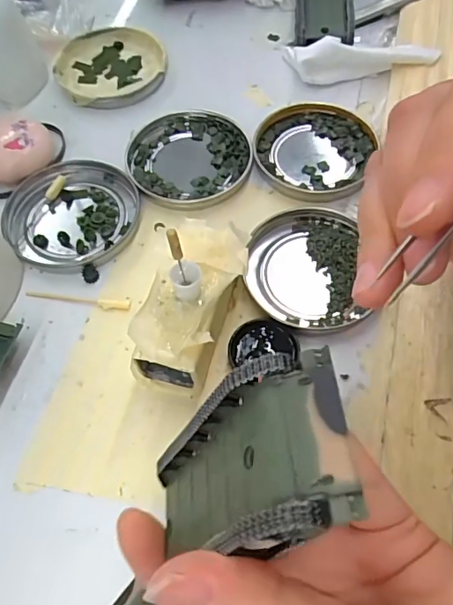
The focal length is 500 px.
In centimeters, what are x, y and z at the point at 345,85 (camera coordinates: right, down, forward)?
(8.5, -15.6, 36.2)

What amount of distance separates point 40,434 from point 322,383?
0.17 metres

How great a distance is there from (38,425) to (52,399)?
1.4cm

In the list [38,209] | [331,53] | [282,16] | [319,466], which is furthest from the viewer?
[282,16]

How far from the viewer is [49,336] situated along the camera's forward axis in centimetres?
27.1

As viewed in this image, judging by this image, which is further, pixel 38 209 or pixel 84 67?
pixel 84 67

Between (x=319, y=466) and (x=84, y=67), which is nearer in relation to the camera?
(x=319, y=466)

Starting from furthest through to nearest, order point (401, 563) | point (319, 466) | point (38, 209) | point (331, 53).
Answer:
point (331, 53)
point (38, 209)
point (401, 563)
point (319, 466)

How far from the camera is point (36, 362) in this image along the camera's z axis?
0.26m

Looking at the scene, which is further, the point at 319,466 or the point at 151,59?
the point at 151,59

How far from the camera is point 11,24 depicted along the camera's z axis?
33.2 centimetres

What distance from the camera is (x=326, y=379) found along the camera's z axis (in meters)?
0.12

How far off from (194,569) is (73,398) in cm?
15.5

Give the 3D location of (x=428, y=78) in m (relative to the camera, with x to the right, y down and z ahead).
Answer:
(0.145, -0.161, 0.359)

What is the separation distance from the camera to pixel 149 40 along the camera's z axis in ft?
1.26

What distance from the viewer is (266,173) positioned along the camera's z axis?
12.41 inches

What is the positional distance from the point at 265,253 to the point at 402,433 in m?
0.12

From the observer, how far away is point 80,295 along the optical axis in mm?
282

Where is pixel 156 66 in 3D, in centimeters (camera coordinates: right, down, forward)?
(-5.1, -17.3, 37.2)

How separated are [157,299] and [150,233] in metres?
0.07

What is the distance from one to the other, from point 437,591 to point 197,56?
40.7 cm

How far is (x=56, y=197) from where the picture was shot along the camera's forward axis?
1.041ft

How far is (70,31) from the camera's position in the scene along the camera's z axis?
38.7cm
